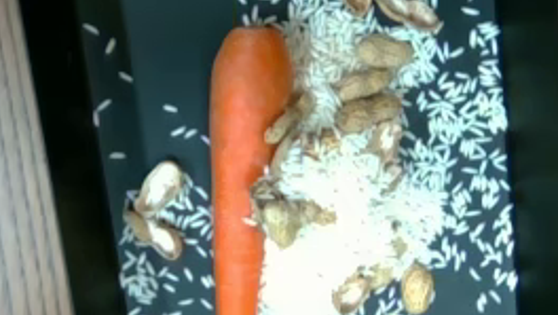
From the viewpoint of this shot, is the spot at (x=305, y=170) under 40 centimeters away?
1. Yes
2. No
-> 1
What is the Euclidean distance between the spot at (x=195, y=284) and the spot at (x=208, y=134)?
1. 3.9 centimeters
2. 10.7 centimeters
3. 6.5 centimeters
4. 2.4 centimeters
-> 3
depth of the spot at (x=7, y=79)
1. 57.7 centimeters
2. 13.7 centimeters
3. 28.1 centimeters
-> 3
